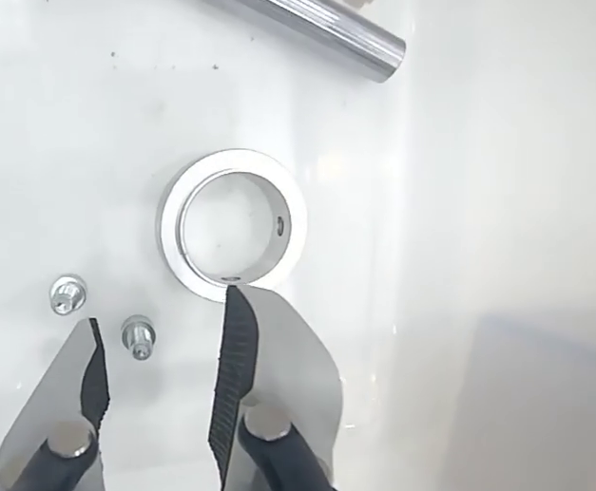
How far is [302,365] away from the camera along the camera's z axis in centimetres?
10.2

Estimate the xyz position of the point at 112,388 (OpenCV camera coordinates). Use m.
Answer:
(-0.069, 0.057, 0.161)

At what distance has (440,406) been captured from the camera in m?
0.224

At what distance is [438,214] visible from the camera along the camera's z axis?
0.668 feet

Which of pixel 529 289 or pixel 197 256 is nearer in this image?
pixel 197 256

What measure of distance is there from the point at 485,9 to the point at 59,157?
166 mm

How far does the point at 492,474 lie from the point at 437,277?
11.4 centimetres

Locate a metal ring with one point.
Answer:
(233, 236)

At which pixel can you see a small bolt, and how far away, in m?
[137, 336], 0.158 m

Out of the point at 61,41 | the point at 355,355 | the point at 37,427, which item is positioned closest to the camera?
the point at 37,427

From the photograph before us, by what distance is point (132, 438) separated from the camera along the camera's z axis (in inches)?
6.59

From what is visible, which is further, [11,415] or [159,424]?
[159,424]

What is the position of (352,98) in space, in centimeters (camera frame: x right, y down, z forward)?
(1.8, -5.0, 17.8)

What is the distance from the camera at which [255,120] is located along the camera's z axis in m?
0.166

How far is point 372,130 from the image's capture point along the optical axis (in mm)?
185

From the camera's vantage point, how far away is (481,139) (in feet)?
0.674

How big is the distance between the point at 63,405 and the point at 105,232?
0.079m

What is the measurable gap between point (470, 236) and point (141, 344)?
0.468 ft

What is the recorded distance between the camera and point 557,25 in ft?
0.693
